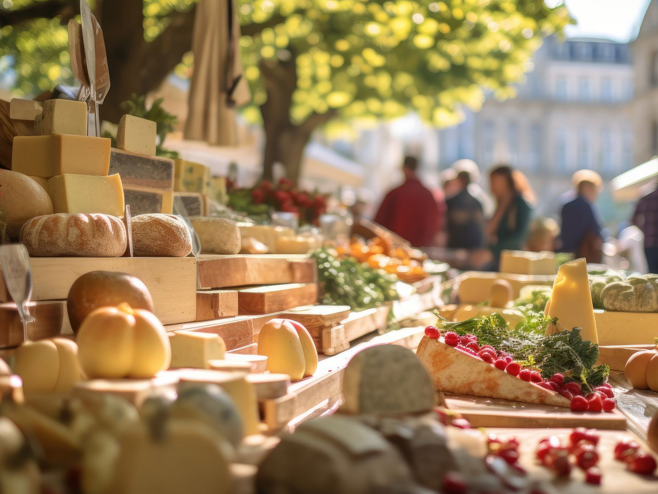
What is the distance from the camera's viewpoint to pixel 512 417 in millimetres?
2173

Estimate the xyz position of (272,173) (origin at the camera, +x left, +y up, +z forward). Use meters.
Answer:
(0.80, 1.05, 8.81)

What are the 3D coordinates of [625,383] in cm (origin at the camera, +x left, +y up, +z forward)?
(-143, -66, 296)

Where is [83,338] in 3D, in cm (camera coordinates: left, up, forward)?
(64, -24, 164)

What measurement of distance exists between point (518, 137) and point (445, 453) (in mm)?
41729

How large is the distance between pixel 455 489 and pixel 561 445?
2.13ft

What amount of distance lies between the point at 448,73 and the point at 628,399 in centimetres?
696

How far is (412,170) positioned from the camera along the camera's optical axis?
26.2ft

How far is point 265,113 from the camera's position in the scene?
29.7 ft

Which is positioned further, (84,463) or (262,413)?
(262,413)

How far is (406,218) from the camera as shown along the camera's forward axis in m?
8.01

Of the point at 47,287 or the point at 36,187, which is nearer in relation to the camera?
the point at 47,287

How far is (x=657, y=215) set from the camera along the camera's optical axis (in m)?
7.05

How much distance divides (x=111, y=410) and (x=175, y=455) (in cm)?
24

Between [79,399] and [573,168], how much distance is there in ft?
143

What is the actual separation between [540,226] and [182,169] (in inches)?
230

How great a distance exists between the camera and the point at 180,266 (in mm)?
2544

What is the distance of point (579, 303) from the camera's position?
298cm

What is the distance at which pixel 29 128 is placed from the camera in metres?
3.34

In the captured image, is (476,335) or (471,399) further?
(476,335)

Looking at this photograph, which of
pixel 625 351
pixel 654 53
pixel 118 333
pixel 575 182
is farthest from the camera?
pixel 654 53

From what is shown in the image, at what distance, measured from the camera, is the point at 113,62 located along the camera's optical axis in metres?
5.32

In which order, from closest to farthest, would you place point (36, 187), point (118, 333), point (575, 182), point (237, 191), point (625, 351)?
point (118, 333) < point (36, 187) < point (625, 351) < point (237, 191) < point (575, 182)
